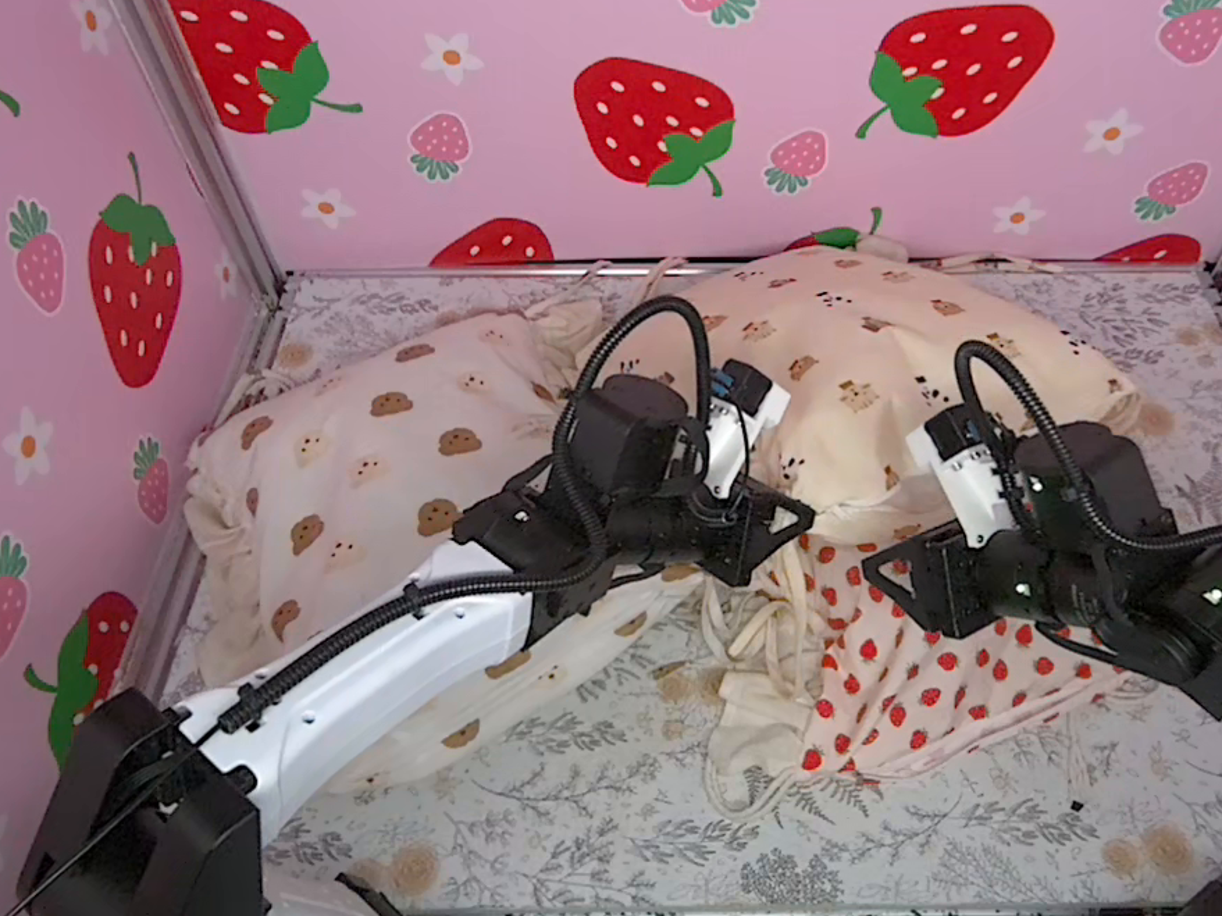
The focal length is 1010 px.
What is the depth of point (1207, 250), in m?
1.270
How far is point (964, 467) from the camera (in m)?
0.691
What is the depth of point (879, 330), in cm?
88.5
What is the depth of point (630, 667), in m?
0.929
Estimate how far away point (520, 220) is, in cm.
123.6
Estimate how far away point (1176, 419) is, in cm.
111.2
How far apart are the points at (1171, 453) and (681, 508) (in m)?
0.655
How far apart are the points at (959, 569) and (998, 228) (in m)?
0.680
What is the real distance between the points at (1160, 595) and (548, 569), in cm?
33.5
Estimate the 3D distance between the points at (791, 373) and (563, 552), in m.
0.342
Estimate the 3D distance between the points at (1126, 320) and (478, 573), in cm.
91.4
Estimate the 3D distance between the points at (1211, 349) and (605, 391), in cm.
85.2
